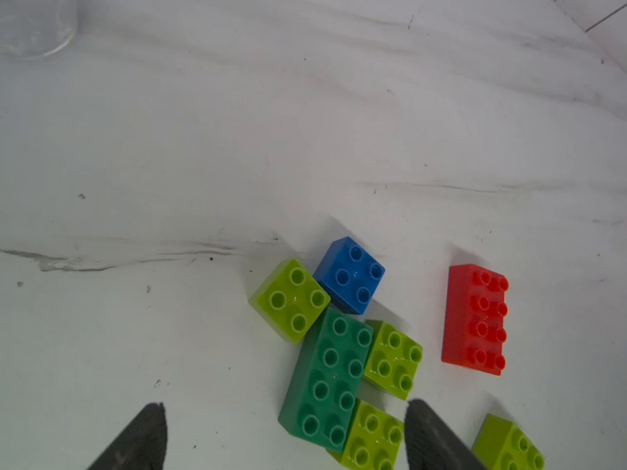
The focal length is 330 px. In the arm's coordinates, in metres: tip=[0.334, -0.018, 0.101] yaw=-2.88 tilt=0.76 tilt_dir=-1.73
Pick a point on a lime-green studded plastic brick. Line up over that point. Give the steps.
Lime-green studded plastic brick: pixel (503, 447)
Going straight down, the gripper lands at: (220, 363)
Gap right in the image ≈ 0.175 m
Gap up in the image ≈ -0.055 m
Image right, in the arm's axes = (cos(yaw), sin(yaw)) = (cos(-2.88), sin(-2.88)) = (-0.966, -0.259)
Image up, in the arm's axes = (-sin(yaw), cos(yaw)) = (0.259, -0.966)
Move = gap right · image right + gap up · image up = 0.175 · (-0.966, -0.259) + (-0.055) · (0.259, -0.966) = (-0.183, 0.008) m
Goal = tip + move = (0.334, -0.018) + (-0.183, 0.008) = (0.151, -0.010) m
Distance to move = √((-0.183)² + 0.008²) = 0.183 m
Already lined up (within 0.02 m)? 0.183 ≥ 0.02, so no
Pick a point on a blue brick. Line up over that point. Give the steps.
Blue brick: pixel (350, 272)
Going straight down, the gripper lands at: (220, 363)
Gap right in the image ≈ 0.070 m
Gap up in the image ≈ 0.044 m
Image right, in the arm's axes = (cos(yaw), sin(yaw)) = (cos(-2.88), sin(-2.88)) = (-0.966, -0.259)
Image up, in the arm's axes = (-sin(yaw), cos(yaw)) = (0.259, -0.966)
Move = gap right · image right + gap up · image up = 0.070 · (-0.966, -0.259) + 0.044 · (0.259, -0.966) = (-0.056, -0.061) m
Goal = tip + move = (0.334, -0.018) + (-0.056, -0.061) = (0.278, -0.079) m
Distance to move = √((-0.056)² + (-0.061)²) = 0.083 m
Already lined up (within 0.02 m)? 0.083 ≥ 0.02, so no
